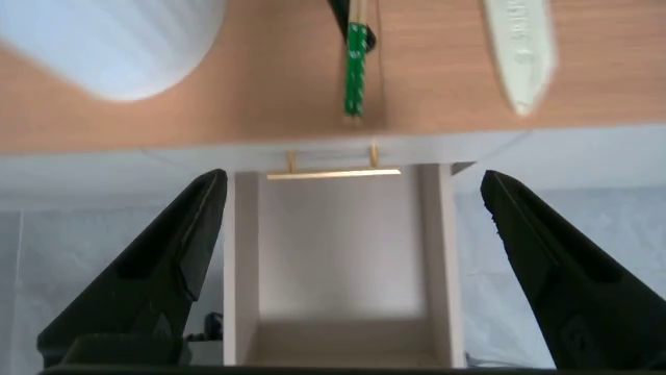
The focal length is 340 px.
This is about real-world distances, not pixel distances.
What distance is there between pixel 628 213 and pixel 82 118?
4.255 ft

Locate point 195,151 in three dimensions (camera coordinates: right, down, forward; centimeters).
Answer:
(-11.8, -3.1, 29.5)

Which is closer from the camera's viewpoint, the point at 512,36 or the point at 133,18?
the point at 133,18

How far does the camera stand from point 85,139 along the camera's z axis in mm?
286

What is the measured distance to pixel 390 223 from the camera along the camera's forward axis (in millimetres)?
664

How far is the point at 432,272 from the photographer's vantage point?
0.615 metres

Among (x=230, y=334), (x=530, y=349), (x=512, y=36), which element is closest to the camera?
(x=512, y=36)

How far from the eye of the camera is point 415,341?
0.645 metres

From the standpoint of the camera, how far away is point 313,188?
2.215 ft

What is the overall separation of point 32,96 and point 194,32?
170 millimetres

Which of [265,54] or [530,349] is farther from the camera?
[530,349]

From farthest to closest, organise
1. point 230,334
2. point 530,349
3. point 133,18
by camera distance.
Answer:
point 530,349 → point 230,334 → point 133,18

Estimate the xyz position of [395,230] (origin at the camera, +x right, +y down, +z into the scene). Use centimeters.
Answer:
(12.6, 8.4, 66.3)

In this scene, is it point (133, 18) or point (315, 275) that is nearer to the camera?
point (133, 18)

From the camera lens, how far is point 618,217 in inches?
39.10

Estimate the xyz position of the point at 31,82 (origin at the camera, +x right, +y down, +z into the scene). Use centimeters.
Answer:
(-26.5, -9.3, 30.0)

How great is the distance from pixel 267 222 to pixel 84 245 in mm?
792

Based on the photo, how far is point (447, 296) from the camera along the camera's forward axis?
0.514m

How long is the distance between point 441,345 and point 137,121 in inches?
21.79

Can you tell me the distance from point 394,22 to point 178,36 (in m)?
0.174

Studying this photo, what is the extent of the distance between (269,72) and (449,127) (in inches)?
6.10

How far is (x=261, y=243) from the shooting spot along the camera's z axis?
0.668 m

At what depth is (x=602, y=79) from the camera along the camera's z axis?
272mm
